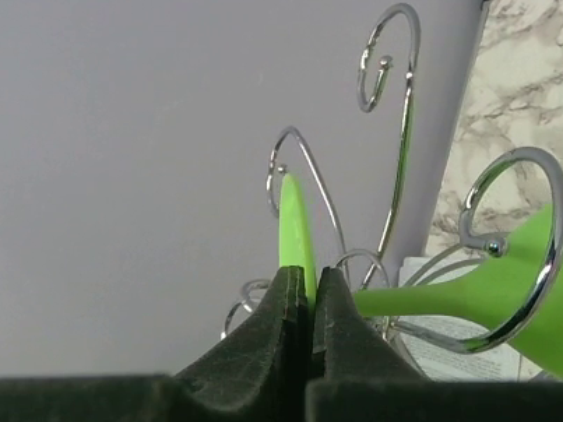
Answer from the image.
Prompt: How far back from the lens is the spot at x=11, y=299 (centimetres)? Reply in plain English.
Response: Looking through the camera, the spot at x=11, y=299 is about 60.7 cm away.

Prompt: Please verify whether the lens is less than 40 cm from the spot at x=129, y=115.
Response: Nope.

Prompt: distance from camera to the spot at x=502, y=183 (centimetres)? Reply in plain English.
Response: The spot at x=502, y=183 sits 59.9 cm from the camera.

